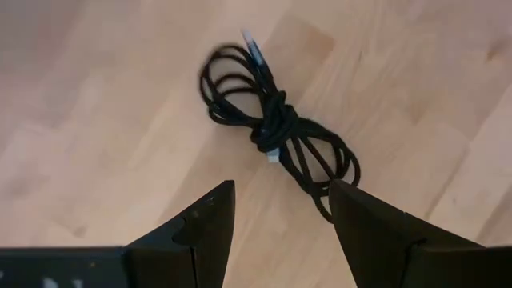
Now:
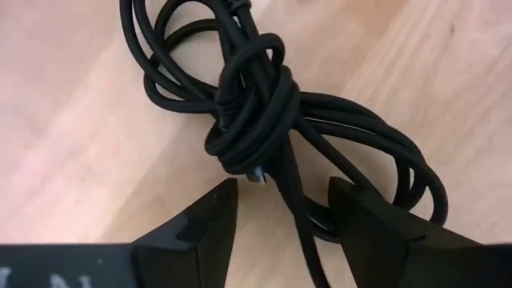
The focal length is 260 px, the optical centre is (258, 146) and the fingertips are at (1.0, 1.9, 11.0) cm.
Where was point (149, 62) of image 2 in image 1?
[211, 102]
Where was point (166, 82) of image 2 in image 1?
[219, 111]
